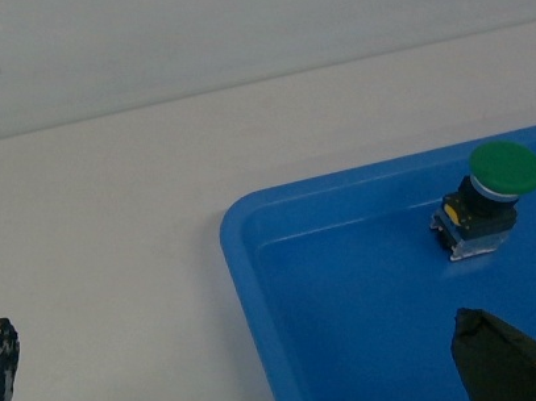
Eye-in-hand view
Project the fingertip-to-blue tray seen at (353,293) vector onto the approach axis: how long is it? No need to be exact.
That'd be 19 centimeters.

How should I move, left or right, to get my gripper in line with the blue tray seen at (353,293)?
Going by the photo, right.

